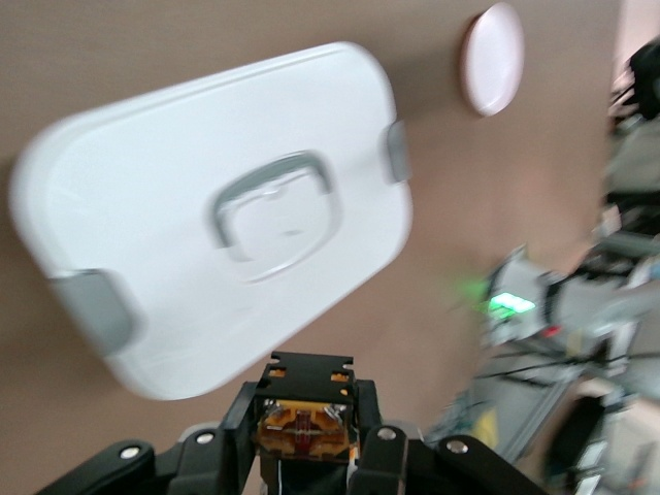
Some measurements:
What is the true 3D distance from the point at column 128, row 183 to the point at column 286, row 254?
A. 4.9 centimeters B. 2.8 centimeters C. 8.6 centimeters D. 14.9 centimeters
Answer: D. 14.9 centimeters
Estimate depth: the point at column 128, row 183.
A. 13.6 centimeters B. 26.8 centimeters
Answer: B. 26.8 centimeters
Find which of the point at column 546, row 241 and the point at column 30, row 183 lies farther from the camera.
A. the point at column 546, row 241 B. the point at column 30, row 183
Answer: A. the point at column 546, row 241
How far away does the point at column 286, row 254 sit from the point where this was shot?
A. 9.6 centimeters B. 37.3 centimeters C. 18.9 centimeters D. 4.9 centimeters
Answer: B. 37.3 centimeters
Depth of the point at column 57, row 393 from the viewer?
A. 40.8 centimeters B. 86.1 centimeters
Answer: A. 40.8 centimeters
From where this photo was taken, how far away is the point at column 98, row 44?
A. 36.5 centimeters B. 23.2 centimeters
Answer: A. 36.5 centimeters
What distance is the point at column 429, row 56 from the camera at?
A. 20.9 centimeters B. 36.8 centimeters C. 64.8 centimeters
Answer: C. 64.8 centimeters
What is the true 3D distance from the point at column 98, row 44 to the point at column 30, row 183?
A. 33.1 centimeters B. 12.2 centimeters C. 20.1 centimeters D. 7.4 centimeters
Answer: C. 20.1 centimeters
